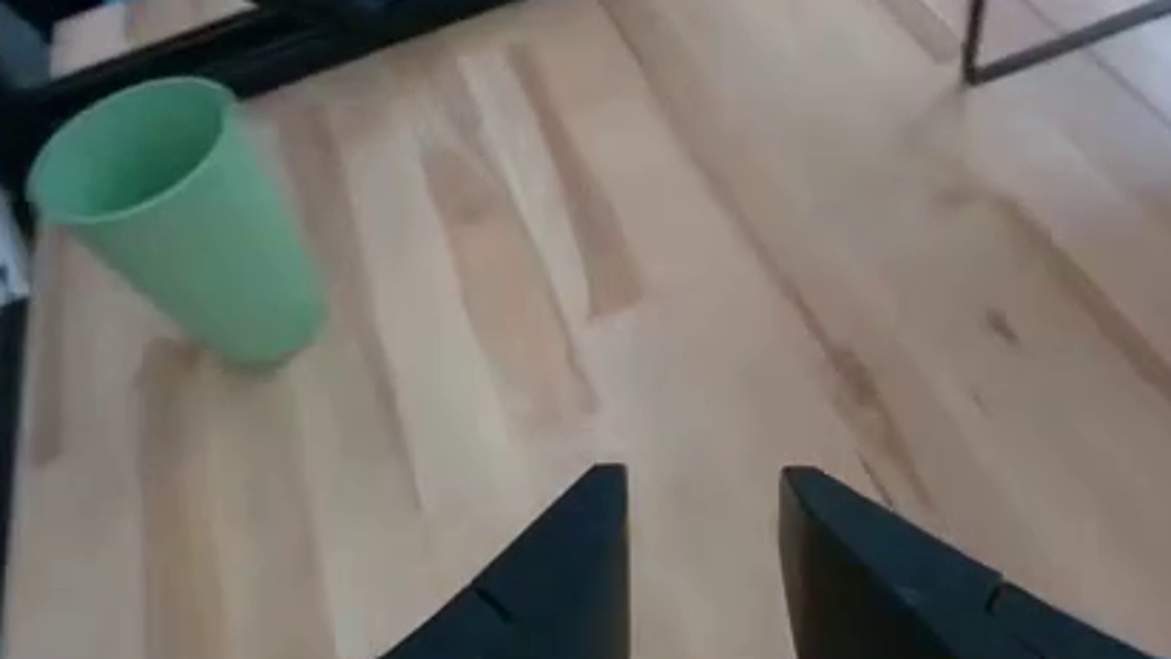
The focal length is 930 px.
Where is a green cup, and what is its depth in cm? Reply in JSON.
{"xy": [208, 240], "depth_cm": 38.0}
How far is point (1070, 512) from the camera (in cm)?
34.4
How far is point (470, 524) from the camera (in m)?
0.38
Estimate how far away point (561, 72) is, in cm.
56.0
